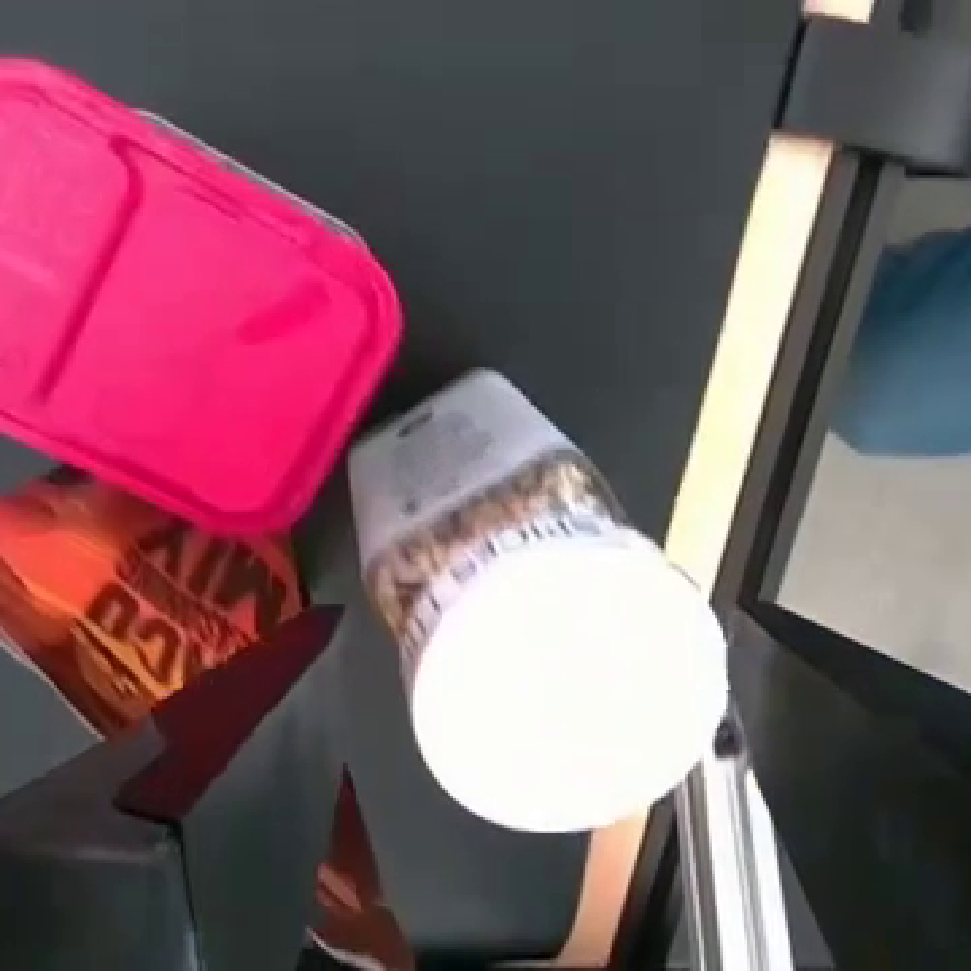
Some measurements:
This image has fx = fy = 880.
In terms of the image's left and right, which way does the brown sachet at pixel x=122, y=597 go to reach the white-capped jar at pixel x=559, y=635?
right

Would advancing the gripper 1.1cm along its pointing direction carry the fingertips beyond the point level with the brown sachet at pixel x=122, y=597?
no

